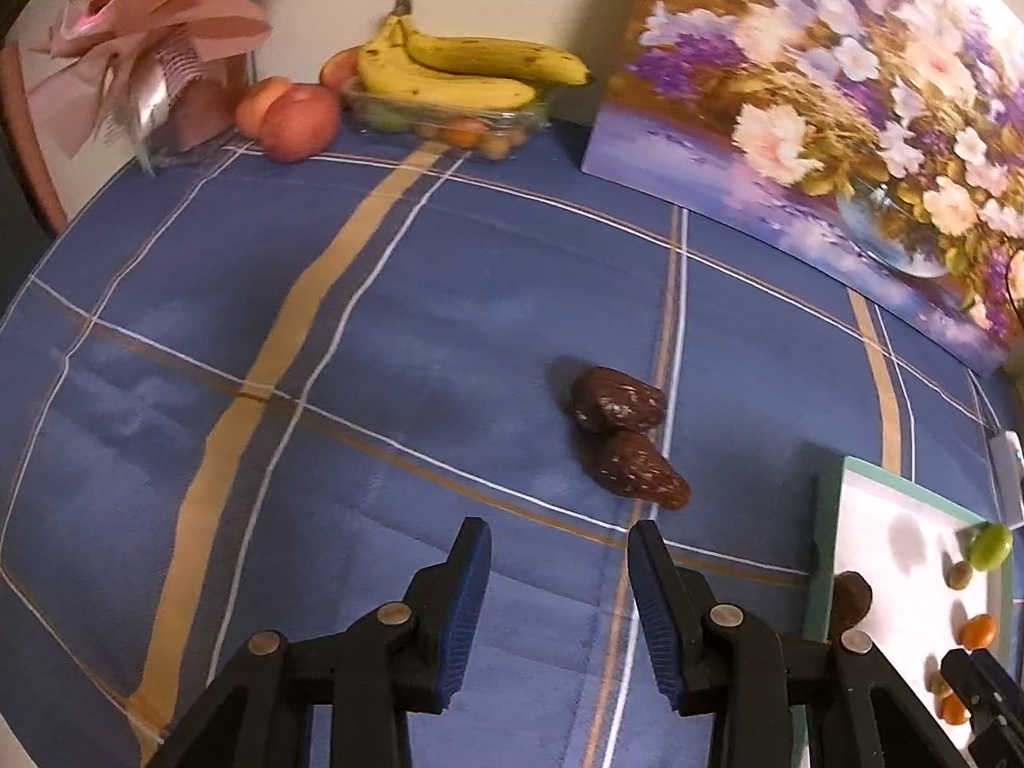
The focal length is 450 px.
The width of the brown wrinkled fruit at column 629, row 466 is 1 inch.
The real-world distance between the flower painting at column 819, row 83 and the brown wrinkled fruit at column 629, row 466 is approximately 14 inches.
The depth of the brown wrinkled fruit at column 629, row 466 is 8 inches.
